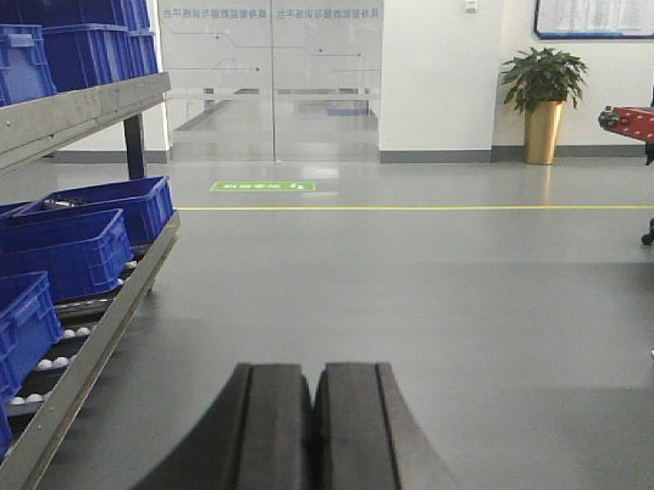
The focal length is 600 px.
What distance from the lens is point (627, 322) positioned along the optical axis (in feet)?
7.368

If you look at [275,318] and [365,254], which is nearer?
[275,318]

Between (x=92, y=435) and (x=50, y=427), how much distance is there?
0.522 m

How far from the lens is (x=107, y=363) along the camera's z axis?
1.917 metres

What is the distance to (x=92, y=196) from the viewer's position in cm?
223.8

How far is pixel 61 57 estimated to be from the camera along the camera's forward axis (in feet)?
4.748

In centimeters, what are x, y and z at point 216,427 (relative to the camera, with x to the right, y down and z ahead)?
(-1.7, 2.9, 9.5)

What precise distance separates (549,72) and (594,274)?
2491mm

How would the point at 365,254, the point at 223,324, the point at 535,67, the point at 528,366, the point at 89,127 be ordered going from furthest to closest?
1. the point at 535,67
2. the point at 365,254
3. the point at 223,324
4. the point at 528,366
5. the point at 89,127

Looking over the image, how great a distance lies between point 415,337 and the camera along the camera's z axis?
211.4 centimetres

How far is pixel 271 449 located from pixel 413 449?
21 mm

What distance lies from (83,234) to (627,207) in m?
3.180

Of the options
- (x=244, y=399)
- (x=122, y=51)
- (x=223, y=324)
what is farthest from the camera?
(x=223, y=324)

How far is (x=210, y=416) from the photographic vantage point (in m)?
0.098

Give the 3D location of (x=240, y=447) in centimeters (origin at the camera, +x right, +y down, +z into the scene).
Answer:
(-1.3, 3.0, 9.0)

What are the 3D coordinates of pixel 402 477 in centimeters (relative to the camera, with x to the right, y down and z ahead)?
(1.1, 3.3, 8.6)

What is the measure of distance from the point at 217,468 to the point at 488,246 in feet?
10.038

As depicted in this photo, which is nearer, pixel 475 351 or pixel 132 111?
pixel 132 111

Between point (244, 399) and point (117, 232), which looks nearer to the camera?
point (244, 399)

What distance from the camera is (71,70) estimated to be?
145.7cm

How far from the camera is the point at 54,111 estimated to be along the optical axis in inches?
46.12

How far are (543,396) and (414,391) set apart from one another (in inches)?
14.59

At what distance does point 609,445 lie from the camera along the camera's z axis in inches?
62.32
